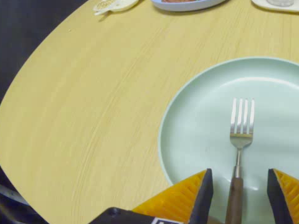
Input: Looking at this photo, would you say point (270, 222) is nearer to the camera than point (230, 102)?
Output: yes
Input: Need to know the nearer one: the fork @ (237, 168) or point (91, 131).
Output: fork @ (237, 168)
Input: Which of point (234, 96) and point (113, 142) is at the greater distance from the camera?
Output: point (113, 142)
